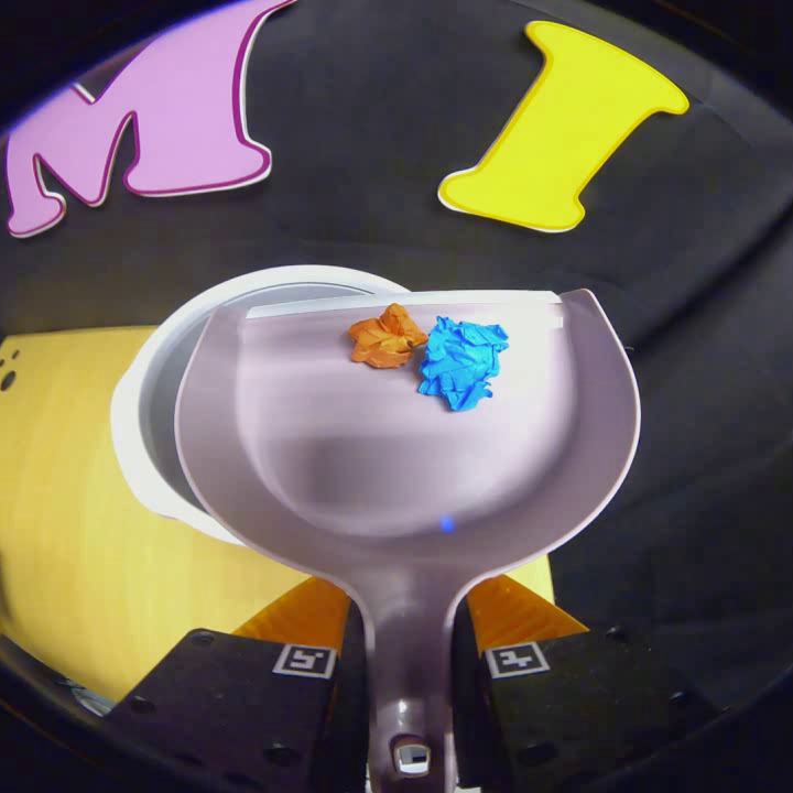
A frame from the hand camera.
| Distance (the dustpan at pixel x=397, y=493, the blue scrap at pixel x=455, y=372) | 66 mm |
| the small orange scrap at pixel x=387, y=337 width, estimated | 35 mm |
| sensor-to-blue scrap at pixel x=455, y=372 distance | 155 mm |
